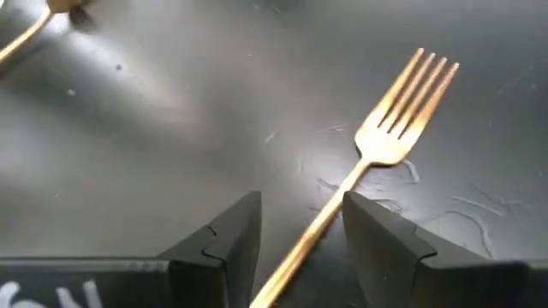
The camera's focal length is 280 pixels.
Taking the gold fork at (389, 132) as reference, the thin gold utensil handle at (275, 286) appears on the left side in the photo.
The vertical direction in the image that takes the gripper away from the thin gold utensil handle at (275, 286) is up.
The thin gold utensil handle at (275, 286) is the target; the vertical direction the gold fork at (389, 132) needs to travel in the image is down.
